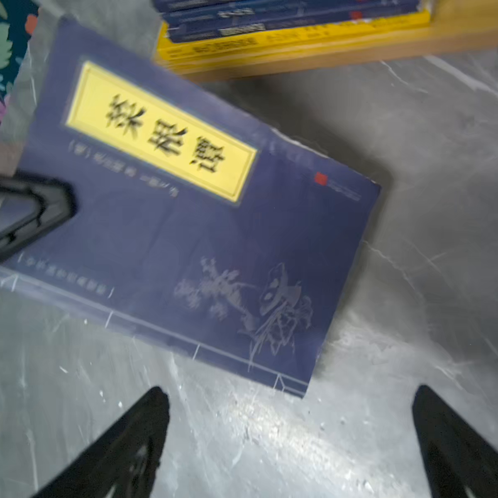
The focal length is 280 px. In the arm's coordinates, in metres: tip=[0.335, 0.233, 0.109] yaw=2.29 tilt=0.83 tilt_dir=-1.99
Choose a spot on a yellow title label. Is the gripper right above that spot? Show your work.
Yellow title label: pixel (148, 150)
Going straight down, the gripper lands at: (346, 363)
Offset right in the picture ≈ -0.081 m
Offset up in the picture ≈ 0.109 m
Picture right, in the arm's axes = (cos(yaw), sin(yaw)) = (cos(2.29), sin(2.29)) = (-0.659, 0.752)
Picture up, in the arm's axes = (-sin(yaw), cos(yaw)) = (-0.752, -0.659)
Move = offset right × picture right + offset up × picture up = -0.081 × (-0.659, 0.752) + 0.109 × (-0.752, -0.659) = (-0.029, -0.133) m
Target = tip + move = (0.335, 0.233) + (-0.029, -0.133) = (0.306, 0.100) m
Distance to move = √((-0.029)² + (-0.133)²) = 0.136 m
Lined up (within 0.02 m)? 0.136 ≥ 0.02, so no
